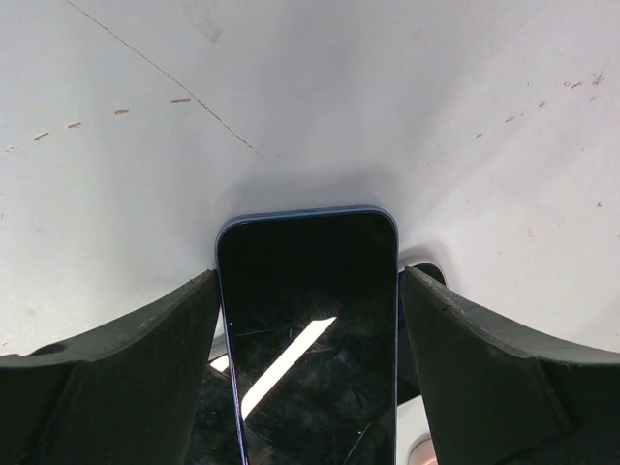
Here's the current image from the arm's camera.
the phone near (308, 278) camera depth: 149mm
